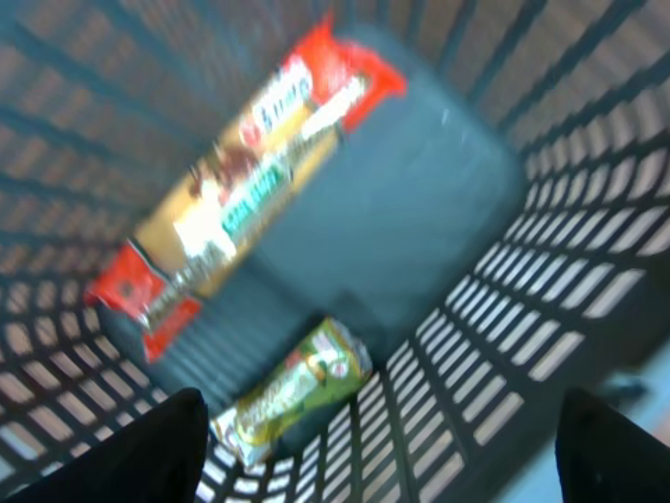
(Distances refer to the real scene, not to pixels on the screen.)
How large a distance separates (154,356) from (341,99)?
27.4 cm

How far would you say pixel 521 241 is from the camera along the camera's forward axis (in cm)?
32.2

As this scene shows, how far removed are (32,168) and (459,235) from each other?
0.30m

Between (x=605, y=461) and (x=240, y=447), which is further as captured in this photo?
(x=240, y=447)

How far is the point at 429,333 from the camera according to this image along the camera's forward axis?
1.139ft

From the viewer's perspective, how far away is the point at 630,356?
5.82 inches

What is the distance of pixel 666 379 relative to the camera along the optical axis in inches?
5.25

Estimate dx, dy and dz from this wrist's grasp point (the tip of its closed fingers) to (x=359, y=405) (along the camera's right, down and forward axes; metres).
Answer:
(0.012, 0.088, 0.263)

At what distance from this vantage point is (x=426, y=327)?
1.179 ft

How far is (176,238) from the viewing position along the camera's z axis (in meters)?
0.37

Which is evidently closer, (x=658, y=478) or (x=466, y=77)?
(x=658, y=478)

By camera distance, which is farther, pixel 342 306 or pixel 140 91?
pixel 342 306

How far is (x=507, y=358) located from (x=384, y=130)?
241 millimetres

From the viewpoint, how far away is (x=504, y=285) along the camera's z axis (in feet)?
0.94

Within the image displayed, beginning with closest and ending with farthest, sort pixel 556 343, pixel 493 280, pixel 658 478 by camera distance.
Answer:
pixel 658 478 → pixel 556 343 → pixel 493 280

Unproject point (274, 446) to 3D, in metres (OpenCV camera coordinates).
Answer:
(-0.050, 0.161, 0.379)

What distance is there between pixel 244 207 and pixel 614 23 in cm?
27.0

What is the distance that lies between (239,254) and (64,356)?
14.8 centimetres

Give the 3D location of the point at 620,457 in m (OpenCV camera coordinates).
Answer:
(0.046, 0.033, 0.069)

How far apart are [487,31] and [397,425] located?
25.3cm

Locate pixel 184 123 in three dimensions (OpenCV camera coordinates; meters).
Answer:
(-0.106, -0.091, 0.333)

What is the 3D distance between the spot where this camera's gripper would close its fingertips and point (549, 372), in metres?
0.12

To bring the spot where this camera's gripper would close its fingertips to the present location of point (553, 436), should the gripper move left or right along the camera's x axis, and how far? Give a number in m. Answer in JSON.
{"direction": "right", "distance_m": 0.068}

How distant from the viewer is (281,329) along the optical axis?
40.6 centimetres

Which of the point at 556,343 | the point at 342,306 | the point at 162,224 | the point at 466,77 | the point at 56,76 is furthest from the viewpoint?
the point at 342,306

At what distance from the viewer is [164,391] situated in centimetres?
41.4

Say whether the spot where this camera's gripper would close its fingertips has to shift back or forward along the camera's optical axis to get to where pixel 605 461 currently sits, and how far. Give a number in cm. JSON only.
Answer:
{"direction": "back", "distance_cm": 2.1}
